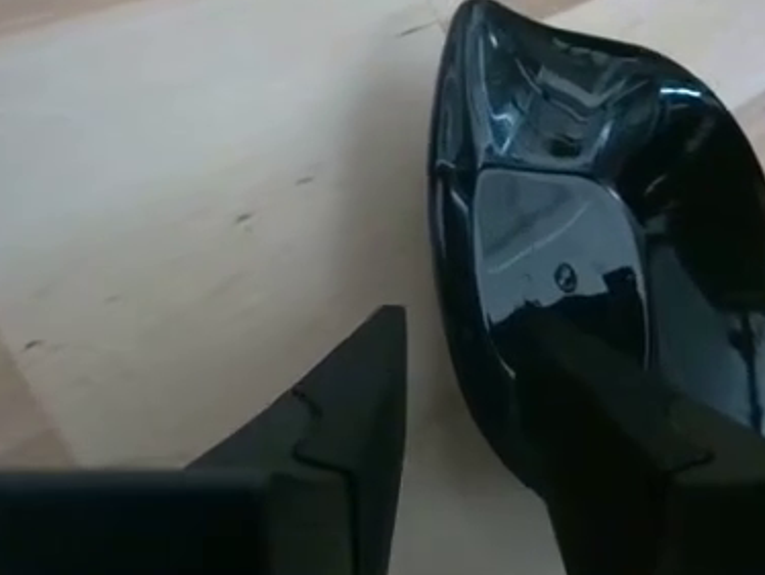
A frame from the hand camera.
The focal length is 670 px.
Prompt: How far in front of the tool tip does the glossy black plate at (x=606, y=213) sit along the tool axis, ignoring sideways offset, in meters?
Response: Approx. 0.029 meters

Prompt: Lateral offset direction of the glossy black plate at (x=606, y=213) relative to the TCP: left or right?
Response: Right

